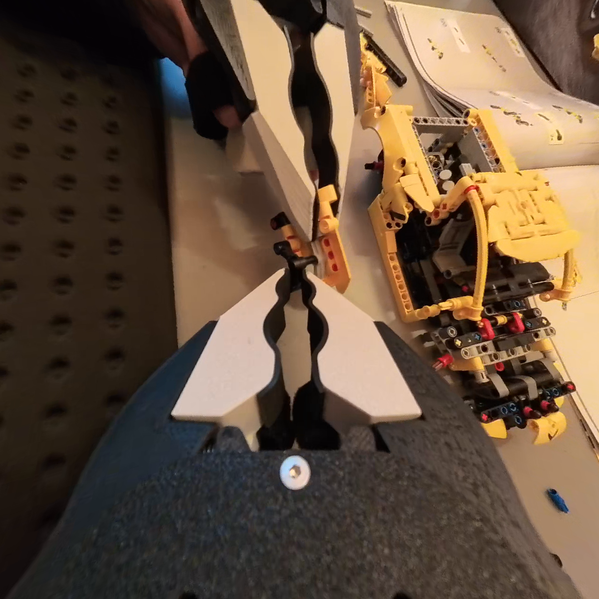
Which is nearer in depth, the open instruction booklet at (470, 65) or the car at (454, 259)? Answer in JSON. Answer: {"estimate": "car"}
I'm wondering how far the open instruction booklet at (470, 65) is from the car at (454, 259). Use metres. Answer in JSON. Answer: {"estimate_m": 0.290}
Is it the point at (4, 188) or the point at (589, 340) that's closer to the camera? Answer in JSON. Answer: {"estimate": "point at (4, 188)"}
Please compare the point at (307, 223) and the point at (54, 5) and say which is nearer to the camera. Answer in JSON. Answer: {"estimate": "point at (307, 223)"}
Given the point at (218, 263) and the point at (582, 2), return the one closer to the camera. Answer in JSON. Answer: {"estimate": "point at (218, 263)"}
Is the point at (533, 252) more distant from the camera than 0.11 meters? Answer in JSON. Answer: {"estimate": true}
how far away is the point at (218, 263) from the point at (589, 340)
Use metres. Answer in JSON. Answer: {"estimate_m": 0.326}
